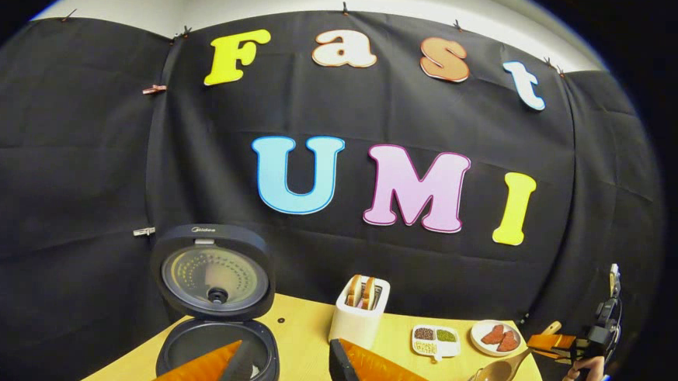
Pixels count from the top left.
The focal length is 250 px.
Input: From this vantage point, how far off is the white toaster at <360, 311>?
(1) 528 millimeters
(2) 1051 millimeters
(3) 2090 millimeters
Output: 1
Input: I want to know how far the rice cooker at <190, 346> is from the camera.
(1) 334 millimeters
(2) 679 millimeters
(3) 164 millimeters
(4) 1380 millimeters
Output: 1
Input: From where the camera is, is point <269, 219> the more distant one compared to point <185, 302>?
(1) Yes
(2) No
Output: 1
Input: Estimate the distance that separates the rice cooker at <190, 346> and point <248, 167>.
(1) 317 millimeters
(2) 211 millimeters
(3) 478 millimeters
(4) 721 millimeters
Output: 4
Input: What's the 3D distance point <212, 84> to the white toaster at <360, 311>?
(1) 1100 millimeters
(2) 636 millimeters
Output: 1
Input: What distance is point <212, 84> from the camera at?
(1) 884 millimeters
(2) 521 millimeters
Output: 1
